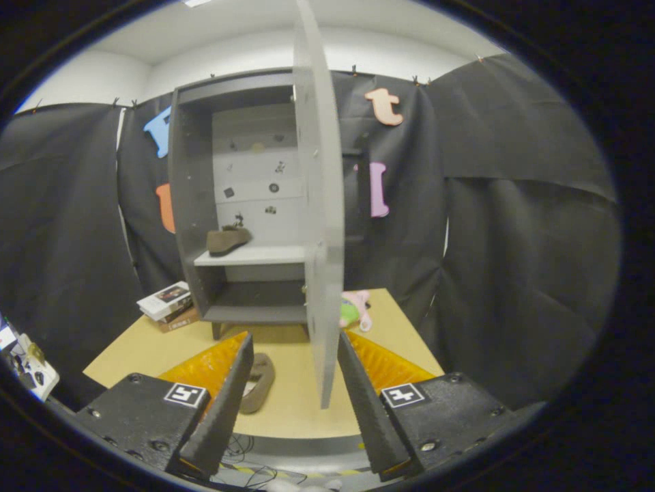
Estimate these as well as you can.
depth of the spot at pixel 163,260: 977 mm
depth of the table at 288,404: 385 mm
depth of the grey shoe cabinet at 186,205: 542 mm
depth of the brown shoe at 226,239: 604 mm
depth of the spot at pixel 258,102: 580 mm
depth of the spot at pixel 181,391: 53 mm
